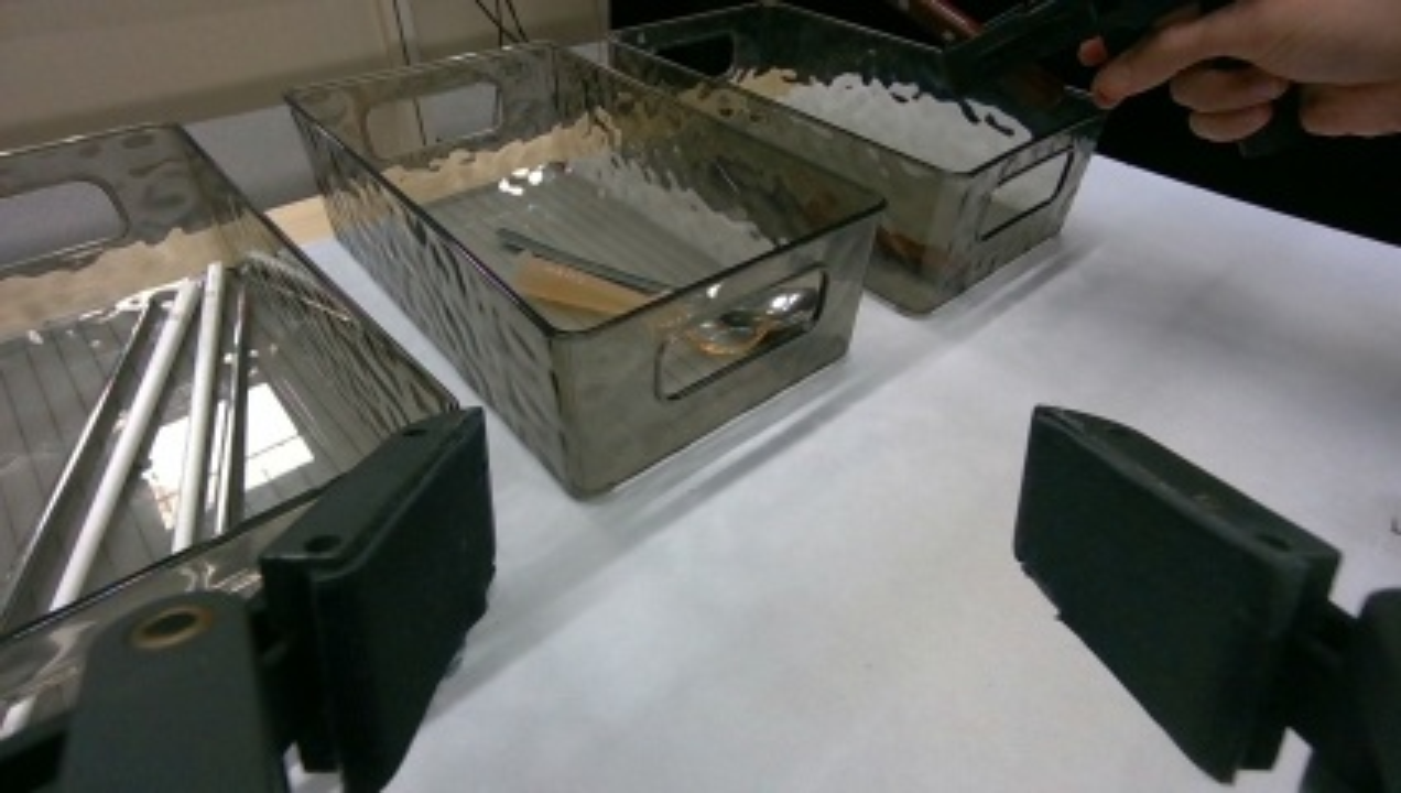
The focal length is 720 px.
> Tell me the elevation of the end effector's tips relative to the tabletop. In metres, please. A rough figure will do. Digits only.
0.12
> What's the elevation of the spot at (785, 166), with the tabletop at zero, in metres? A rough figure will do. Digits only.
0.07
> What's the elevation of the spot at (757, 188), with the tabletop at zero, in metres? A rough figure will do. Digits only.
0.05
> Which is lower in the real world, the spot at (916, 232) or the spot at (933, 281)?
spot at (933, 281)
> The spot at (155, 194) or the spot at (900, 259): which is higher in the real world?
spot at (155, 194)
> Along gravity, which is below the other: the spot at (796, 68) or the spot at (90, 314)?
spot at (90, 314)
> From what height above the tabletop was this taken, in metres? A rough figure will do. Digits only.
0.20
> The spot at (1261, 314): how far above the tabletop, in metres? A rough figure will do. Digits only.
0.00
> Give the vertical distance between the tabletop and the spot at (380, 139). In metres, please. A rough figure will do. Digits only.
0.04
